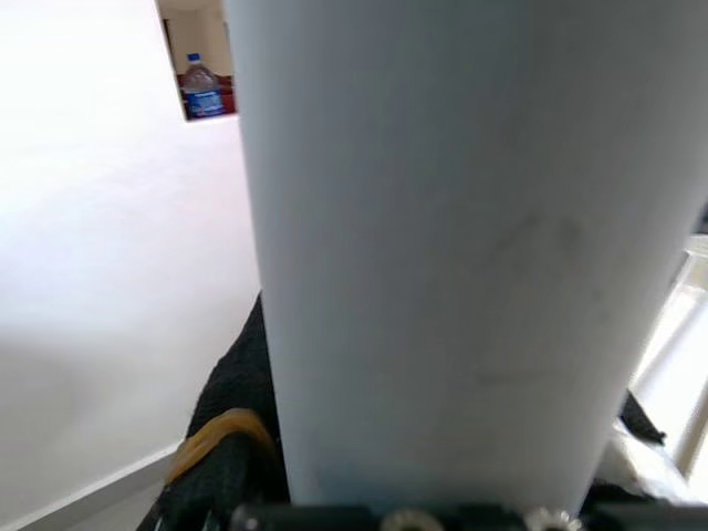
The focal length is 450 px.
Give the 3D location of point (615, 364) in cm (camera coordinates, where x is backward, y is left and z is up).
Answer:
(-6.0, -3.5, -1.4)

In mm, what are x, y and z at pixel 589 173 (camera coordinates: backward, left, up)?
(-45, -24, 9)

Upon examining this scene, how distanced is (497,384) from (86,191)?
88.8 centimetres

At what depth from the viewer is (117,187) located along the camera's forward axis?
0.812 metres

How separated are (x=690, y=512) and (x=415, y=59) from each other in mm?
71

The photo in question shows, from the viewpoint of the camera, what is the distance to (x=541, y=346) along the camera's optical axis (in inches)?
2.15

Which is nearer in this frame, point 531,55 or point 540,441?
point 531,55

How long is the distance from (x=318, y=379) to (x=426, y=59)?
0.043 m

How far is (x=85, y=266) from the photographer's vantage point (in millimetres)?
822

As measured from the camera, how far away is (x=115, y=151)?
792 millimetres

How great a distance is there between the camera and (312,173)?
0.051 meters

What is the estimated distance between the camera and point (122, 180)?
0.814 meters

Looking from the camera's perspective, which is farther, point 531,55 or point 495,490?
point 495,490

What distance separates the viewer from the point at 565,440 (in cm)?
6.4

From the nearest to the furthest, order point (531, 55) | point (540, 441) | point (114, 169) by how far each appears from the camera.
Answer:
point (531, 55) < point (540, 441) < point (114, 169)

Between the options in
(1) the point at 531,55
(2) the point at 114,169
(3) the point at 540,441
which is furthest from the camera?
(2) the point at 114,169

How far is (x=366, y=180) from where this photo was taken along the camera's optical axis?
1.91 inches

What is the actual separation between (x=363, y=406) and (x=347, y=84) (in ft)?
0.136

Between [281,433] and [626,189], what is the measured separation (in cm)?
6.0

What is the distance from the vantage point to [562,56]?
0.041 metres

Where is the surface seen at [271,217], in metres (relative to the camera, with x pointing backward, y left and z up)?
(-0.059, 0.011, 0.006)
